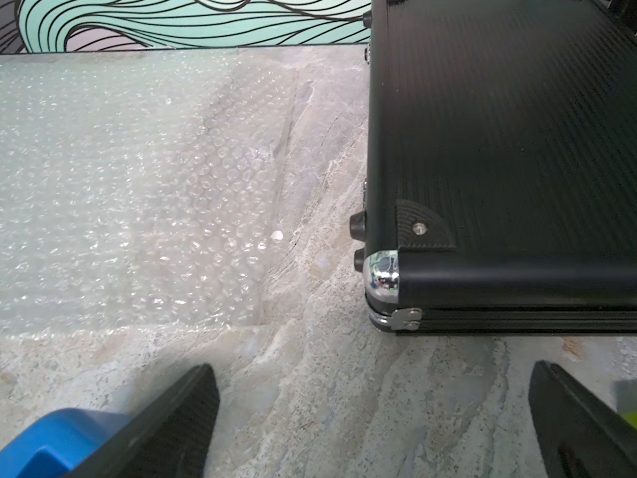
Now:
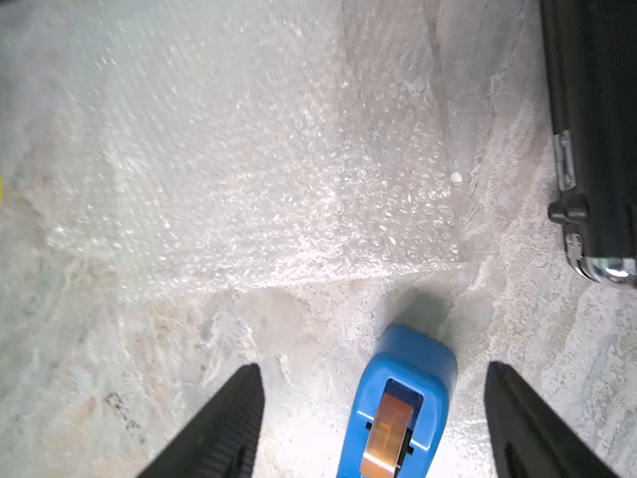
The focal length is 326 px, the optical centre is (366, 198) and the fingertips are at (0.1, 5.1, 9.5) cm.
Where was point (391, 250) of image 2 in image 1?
[170, 299]
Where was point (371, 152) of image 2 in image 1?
[192, 195]
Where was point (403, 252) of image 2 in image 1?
[185, 303]
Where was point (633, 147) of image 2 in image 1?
[406, 165]
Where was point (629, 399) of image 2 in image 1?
out of view
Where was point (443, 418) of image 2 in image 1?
out of view
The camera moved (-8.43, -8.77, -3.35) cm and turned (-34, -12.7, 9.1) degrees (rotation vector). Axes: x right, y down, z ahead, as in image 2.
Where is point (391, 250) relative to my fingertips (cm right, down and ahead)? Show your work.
Same point in image 1: (170, 299)
Lens distortion: small
Without the rotation = (170, 299) rotated by (34, 12.7, -9.1) degrees = (263, 121)
Shift in y = 121 - 250 = -129 px
Pixels from centre = 121 - 198 = -77 px
Depth = (focal length * move down - pixels from centre * move ahead) / shift = (326 * (-8.77) - (-77) * (-3.35)) / (-129) = (-2859.02 - 257.95) / (-129) = -3116.97 / (-129) = 24.2 cm
Right of the camera ≈ 1.8 cm
Down from the camera ≈ 3.6 cm
Offset = (right, down, depth) - fingertips = (1.8, 3.6, 24.2) - (0.1, 5.1, 9.5) = (1.7, -1.5, 14.7) cm
Is that point where the fingertips would close? no
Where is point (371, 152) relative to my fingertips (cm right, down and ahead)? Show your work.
Same point in image 1: (192, 195)
Lens distortion: small
Without the rotation = (192, 195) rotated by (34, 12.7, -9.1) degrees = (242, 13)
Shift in y = 13 - 152 = -139 px
Pixels from centre = 13 - 198 = -185 px
Depth = (focal length * move down - pixels from centre * move ahead) / shift = (326 * (-8.77) - (-185) * (-3.35)) / (-139) = (-2859.02 - 619.75) / (-139) = -3478.77 / (-139) = 25.0 cm
Right of the camera ≈ 0.4 cm
Down from the camera ≈ -3.3 cm
Offset = (right, down, depth) - fingertips = (0.4, -3.3, 25.0) - (0.1, 5.1, 9.5) = (0.3, -8.4, 15.5) cm
Is that point where the fingertips would close? no
